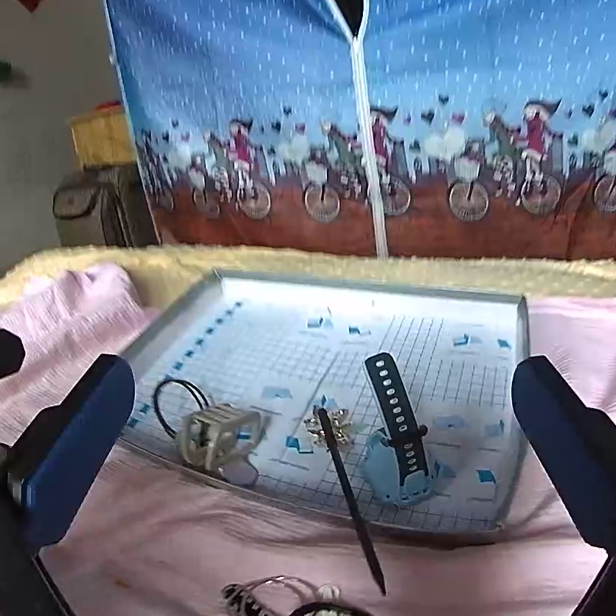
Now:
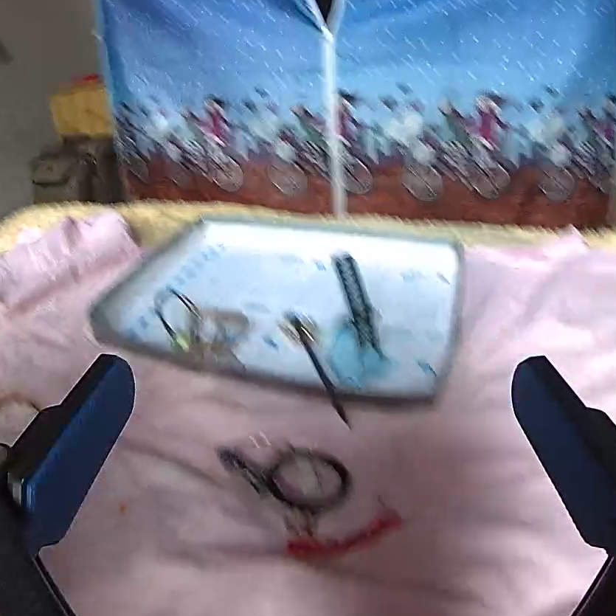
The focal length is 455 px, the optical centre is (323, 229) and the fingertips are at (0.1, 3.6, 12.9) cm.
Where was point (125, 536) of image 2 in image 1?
out of view
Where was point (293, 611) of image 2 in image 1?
out of view
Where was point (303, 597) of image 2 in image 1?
out of view
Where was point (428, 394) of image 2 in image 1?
[489, 525]
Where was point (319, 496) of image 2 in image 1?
out of view
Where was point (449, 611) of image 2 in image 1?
out of view
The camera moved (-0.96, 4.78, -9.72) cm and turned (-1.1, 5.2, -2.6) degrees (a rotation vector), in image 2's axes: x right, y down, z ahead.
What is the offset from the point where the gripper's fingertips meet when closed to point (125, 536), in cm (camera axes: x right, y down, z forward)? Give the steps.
In image 1: out of view, so can't triangulate
Depth ≈ 20.1 cm
Right of the camera ≈ -11.6 cm
Down from the camera ≈ 17.8 cm
From the fingertips = (right, down, depth) − fingertips = (-11.6, 17.8, 20.1) − (0.1, 3.6, 12.9) = (-11.7, 14.2, 7.2) cm
Between the fingers? no
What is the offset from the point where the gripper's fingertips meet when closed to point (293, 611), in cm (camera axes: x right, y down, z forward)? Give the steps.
In image 1: out of view, so can't triangulate
Depth ≈ 17.2 cm
Right of the camera ≈ -1.6 cm
Down from the camera ≈ 19.7 cm
From the fingertips = (right, down, depth) − fingertips = (-1.6, 19.7, 17.2) − (0.1, 3.6, 12.9) = (-1.7, 16.1, 4.3) cm
Between the fingers? no
